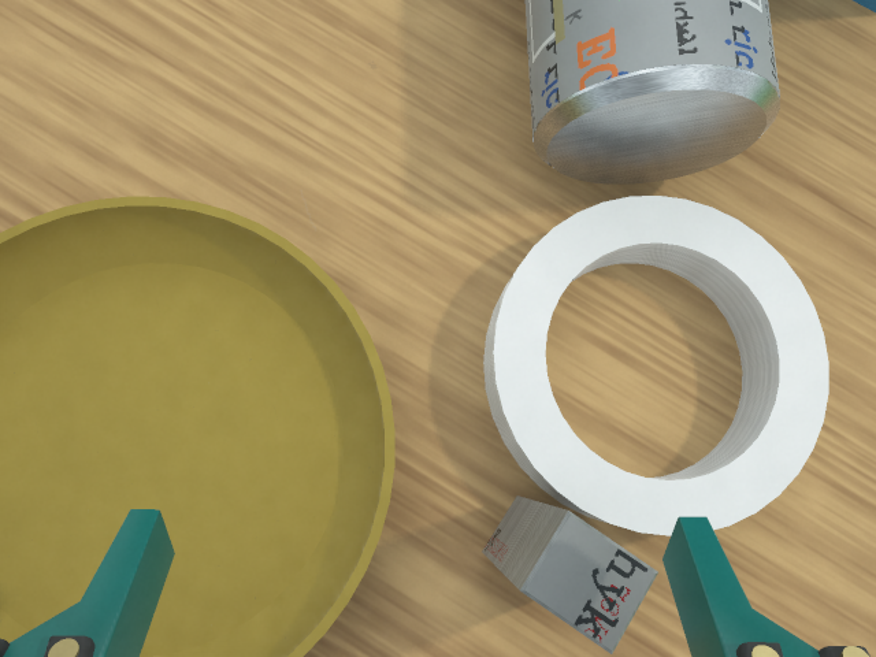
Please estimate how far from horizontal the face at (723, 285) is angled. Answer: about 90°
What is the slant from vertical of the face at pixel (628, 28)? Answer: about 61°
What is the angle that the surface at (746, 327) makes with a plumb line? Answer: about 0°
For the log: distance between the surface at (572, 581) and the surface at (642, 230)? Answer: about 118 millimetres
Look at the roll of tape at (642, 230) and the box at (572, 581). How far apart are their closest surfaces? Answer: about 6 millimetres
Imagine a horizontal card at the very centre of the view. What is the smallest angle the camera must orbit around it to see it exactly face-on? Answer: about 11°
